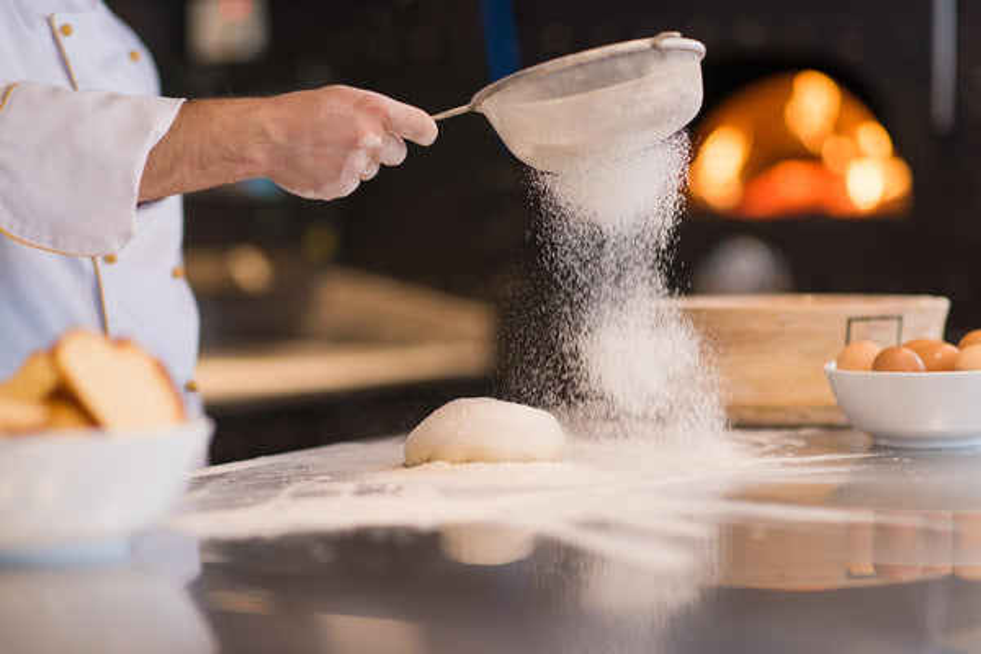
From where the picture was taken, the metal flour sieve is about 1.36 m away.
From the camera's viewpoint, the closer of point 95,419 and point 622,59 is point 95,419.
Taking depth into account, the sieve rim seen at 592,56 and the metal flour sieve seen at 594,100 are 0.04 m apart.
